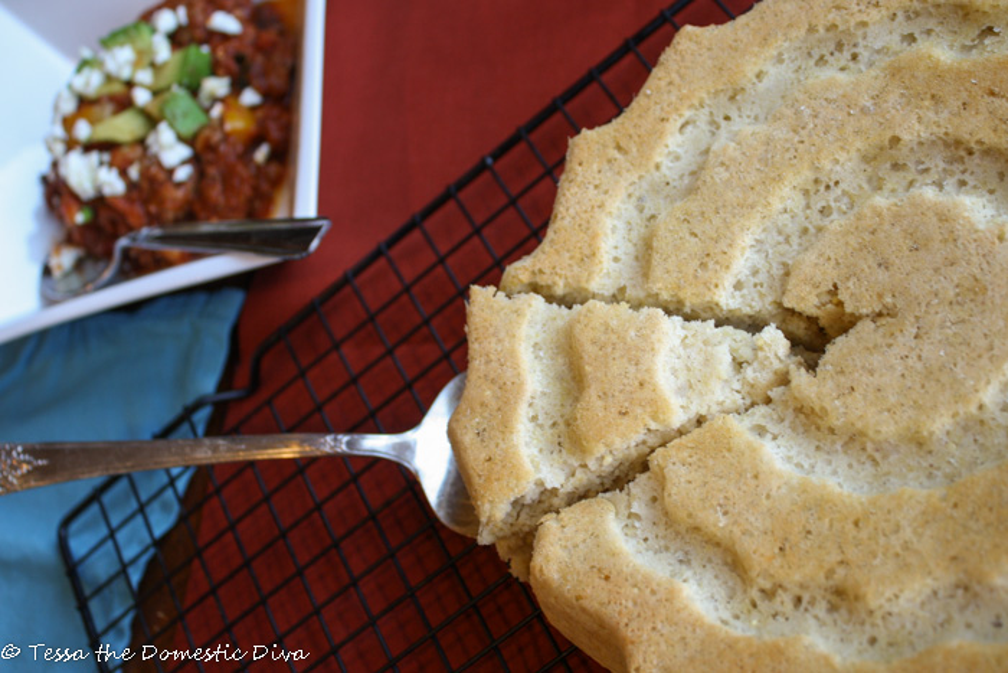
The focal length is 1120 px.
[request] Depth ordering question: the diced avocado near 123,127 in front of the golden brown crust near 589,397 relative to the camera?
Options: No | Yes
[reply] No
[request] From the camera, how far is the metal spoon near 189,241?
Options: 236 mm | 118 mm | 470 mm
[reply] 470 mm
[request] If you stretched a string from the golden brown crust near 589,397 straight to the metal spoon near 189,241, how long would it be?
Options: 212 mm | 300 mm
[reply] 212 mm
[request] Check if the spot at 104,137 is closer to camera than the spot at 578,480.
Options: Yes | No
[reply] No
